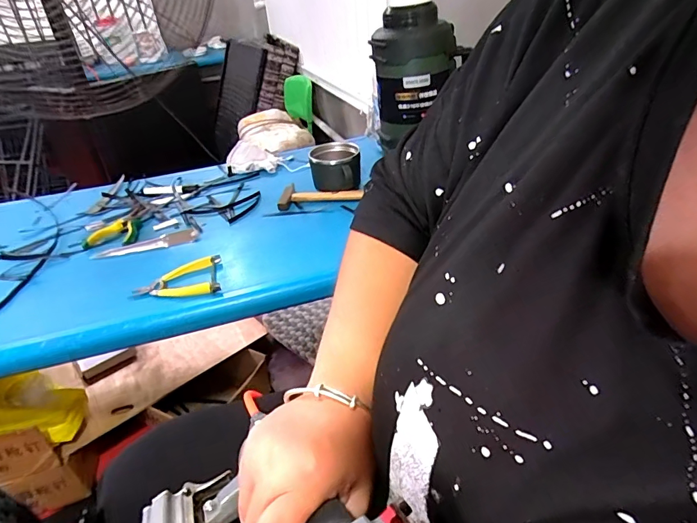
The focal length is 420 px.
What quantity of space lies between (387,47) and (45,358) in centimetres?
70.9

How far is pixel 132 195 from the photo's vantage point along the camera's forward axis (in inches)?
37.66

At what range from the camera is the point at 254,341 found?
1.088 metres

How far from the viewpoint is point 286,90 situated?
6.794 ft

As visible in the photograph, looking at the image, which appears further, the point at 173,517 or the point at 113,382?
the point at 113,382

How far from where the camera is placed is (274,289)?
25.00 inches

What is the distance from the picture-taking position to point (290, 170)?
1.036 m

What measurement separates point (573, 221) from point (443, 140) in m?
0.151

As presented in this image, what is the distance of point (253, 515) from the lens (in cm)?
23.3

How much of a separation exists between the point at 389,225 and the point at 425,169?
0.065 m

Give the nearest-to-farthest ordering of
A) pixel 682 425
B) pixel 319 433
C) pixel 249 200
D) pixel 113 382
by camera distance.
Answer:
pixel 682 425, pixel 319 433, pixel 249 200, pixel 113 382

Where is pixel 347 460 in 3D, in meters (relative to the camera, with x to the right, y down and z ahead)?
(-0.001, 0.116, 0.246)

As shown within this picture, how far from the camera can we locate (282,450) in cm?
23.9

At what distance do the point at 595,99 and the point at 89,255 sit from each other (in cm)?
82.6

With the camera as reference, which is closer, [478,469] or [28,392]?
[478,469]

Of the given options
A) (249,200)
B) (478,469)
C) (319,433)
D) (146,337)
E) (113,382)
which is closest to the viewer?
(478,469)

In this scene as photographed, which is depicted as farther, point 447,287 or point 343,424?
point 343,424

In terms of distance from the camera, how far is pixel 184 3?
99.7cm

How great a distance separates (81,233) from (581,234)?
924 millimetres

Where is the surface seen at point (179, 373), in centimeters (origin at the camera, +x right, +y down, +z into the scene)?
(-40.6, 26.8, 101.2)

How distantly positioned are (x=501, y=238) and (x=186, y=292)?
531 millimetres

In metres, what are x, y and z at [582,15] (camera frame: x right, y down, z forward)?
(0.115, -0.121, 0.207)

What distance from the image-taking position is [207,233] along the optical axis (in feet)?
2.602
